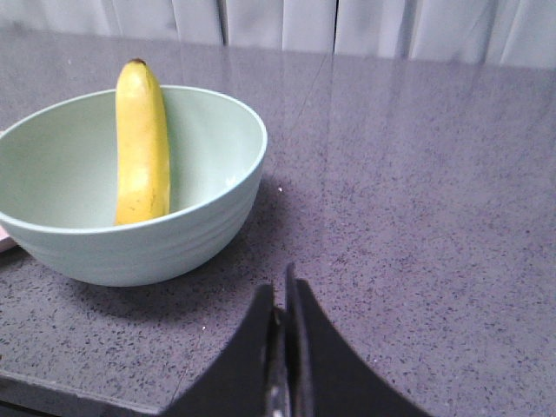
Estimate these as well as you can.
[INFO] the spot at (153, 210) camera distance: 33 cm
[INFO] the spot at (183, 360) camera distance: 27 cm
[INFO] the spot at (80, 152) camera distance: 37 cm
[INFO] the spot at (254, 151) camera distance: 33 cm
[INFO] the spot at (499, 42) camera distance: 66 cm
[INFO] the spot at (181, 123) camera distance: 39 cm
